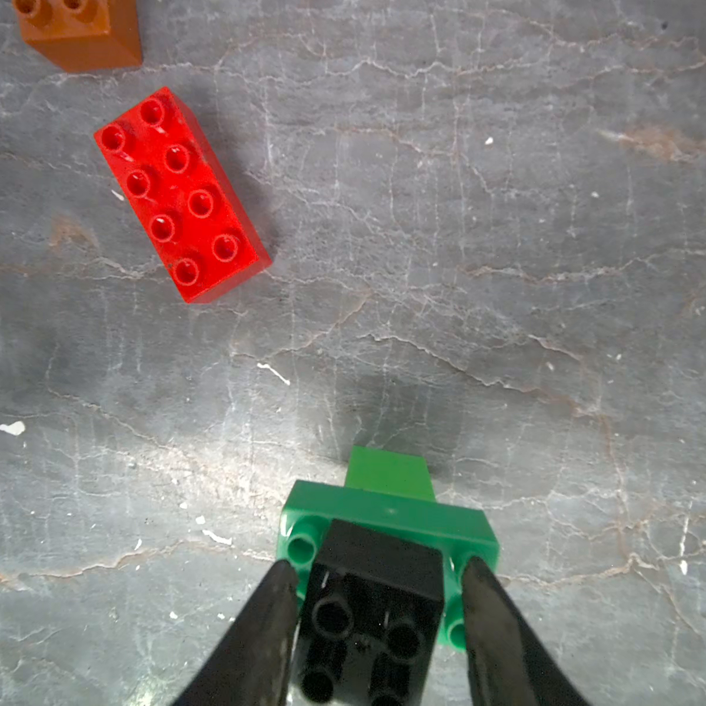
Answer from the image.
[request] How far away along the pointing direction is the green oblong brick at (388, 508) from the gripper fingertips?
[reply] About 23 millimetres.
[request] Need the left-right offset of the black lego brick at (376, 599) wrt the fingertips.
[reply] 1 millimetre to the left.
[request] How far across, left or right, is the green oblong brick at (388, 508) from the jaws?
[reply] 2 millimetres to the right.
